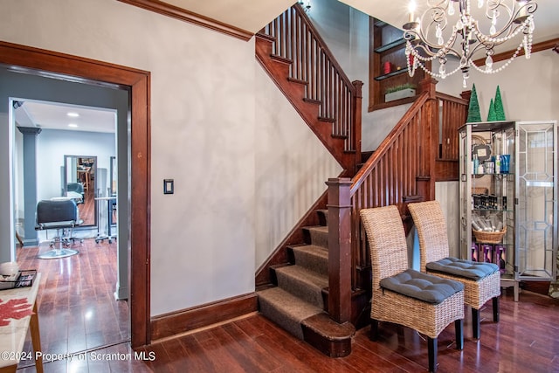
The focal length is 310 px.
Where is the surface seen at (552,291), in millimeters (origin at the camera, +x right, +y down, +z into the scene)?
(2959, 1136, 3387)

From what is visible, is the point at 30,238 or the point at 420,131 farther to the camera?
the point at 30,238

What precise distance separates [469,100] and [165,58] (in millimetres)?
3642

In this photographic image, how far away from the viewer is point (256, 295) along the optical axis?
3.09 metres

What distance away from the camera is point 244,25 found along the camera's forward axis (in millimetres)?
2848

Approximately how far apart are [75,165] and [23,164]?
1.44 meters

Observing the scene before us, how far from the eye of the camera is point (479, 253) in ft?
11.9

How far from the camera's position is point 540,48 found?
3.63 metres

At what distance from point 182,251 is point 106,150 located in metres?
6.51

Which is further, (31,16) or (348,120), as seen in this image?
(348,120)

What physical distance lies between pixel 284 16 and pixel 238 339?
352 cm

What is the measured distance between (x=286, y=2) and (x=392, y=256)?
2206 millimetres

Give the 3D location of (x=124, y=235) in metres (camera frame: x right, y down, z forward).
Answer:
(-1.73, 0.55, 3.48)

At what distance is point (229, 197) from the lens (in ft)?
9.59

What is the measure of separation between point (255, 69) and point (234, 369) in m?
2.78

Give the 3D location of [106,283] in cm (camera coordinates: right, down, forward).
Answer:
(-224, 125, 403)

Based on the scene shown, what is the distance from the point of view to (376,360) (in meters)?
2.24

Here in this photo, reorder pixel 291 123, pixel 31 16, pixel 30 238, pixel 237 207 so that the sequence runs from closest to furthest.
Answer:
pixel 31 16, pixel 237 207, pixel 291 123, pixel 30 238

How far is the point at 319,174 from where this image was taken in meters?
3.93

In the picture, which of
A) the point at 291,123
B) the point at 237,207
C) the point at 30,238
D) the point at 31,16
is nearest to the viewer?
the point at 31,16

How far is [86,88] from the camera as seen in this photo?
3467 mm

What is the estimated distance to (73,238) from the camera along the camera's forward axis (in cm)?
666

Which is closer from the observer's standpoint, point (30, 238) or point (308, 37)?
point (308, 37)
